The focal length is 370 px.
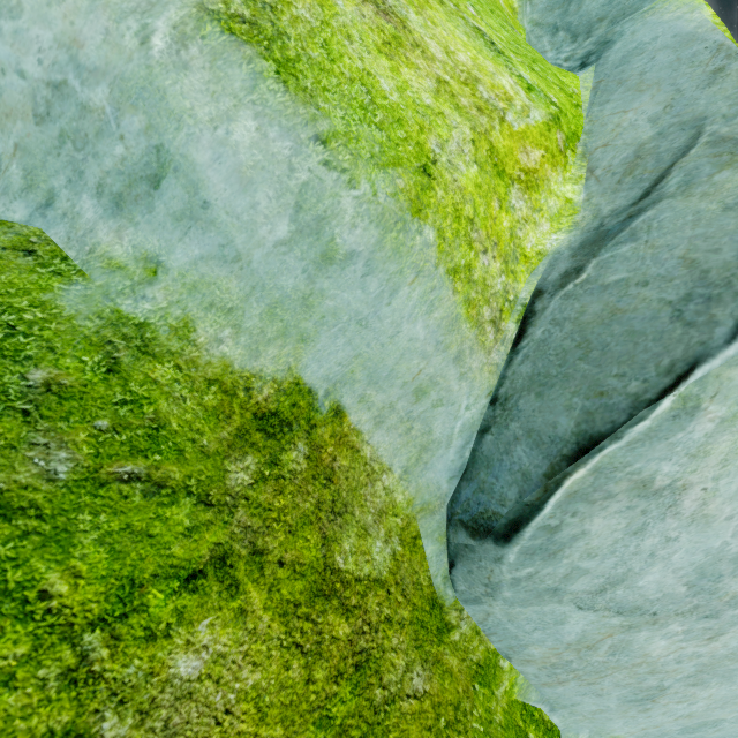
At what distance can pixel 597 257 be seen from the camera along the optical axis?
150 centimetres

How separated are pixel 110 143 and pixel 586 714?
2.73 m

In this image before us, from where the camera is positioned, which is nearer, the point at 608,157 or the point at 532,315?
the point at 532,315

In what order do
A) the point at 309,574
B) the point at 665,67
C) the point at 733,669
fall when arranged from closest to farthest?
the point at 309,574 → the point at 733,669 → the point at 665,67

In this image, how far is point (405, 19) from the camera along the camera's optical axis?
1.41m

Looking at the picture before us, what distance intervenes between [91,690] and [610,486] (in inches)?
57.2

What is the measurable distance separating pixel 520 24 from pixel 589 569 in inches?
151

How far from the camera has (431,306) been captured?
1.29 meters

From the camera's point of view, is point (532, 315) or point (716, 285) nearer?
point (716, 285)

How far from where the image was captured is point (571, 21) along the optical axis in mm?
2746

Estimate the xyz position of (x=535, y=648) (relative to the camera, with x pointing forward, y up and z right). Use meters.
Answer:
(1.49, -1.13, 0.67)

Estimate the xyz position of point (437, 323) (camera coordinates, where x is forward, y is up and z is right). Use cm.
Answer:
(132, 16, 25)

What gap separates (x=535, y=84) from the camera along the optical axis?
6.36 feet

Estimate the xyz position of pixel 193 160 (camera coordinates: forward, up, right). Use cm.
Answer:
(94, 53, -45)

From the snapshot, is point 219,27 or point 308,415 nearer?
point 219,27

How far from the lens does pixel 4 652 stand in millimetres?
729

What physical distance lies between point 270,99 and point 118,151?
413 mm

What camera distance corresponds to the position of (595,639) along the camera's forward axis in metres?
1.41

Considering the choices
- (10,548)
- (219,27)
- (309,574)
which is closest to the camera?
(10,548)

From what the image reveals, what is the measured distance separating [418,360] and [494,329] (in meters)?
0.37

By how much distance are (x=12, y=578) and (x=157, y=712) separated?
44 cm

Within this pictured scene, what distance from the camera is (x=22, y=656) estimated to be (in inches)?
29.2

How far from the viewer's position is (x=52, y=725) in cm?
74
